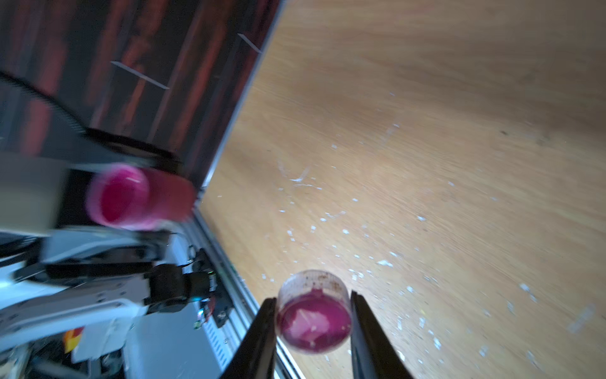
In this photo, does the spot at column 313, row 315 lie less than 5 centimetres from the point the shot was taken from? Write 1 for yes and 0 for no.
0
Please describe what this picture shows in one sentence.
A dark two-fingered gripper is at a small, rounded, clear and pink object above a wooden surface scattered with pale specks, with blurred equipment and a reddish-pink cylindrical object to the left.
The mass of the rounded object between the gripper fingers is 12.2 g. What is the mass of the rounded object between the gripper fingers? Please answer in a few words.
12.2 g
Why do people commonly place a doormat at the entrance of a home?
A doormat allows people to wipe dirt and moisture from their shoes before entering.
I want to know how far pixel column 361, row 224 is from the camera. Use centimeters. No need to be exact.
34 centimetres.
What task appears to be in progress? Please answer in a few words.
Gripping a small rounded object
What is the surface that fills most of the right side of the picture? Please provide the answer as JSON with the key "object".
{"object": "wooden tabletop"}
